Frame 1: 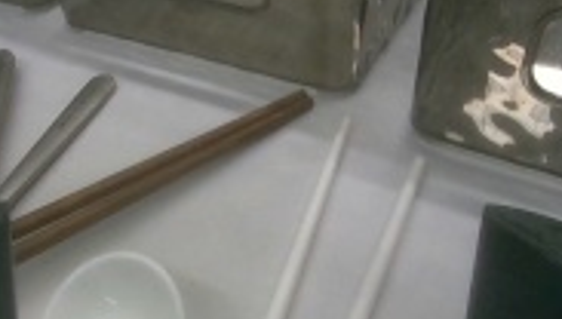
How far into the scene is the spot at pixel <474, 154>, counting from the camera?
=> approximately 9.6 inches
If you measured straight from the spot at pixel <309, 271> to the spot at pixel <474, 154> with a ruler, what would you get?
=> approximately 3.0 inches
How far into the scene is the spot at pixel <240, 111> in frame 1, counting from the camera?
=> approximately 10.6 inches
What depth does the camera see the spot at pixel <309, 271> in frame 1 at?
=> approximately 8.3 inches
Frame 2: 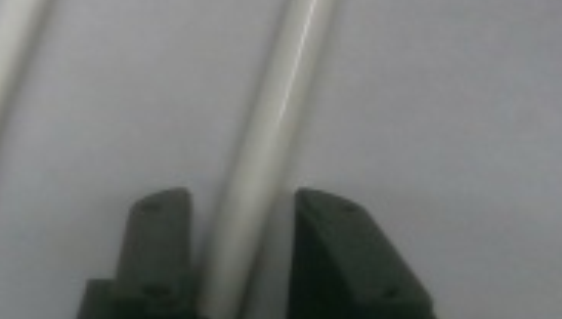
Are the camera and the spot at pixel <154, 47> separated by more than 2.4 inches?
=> yes
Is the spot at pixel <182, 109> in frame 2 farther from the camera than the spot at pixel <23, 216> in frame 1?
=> no
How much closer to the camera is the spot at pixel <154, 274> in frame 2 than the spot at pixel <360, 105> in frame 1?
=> 7.6 inches
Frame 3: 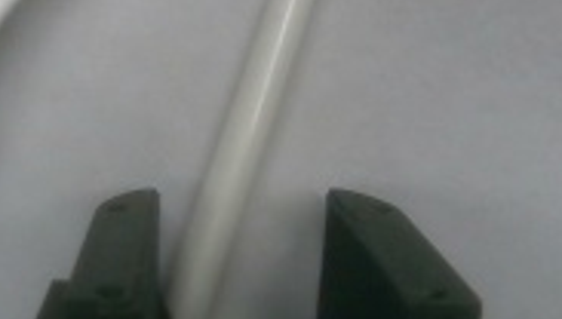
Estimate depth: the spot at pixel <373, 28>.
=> approximately 4.5 inches
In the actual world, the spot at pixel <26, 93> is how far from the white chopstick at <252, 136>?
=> approximately 1.5 inches
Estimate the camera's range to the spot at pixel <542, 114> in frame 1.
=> approximately 8.6 inches
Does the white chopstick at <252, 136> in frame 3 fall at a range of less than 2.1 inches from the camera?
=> no
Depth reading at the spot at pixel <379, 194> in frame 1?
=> approximately 9.2 inches
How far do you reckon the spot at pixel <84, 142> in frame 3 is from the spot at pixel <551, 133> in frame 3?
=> approximately 3.0 inches
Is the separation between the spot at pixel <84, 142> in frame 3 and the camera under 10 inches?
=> yes
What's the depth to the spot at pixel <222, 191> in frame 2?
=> approximately 4.3 inches
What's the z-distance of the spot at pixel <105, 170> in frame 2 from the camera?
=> approximately 4.2 inches
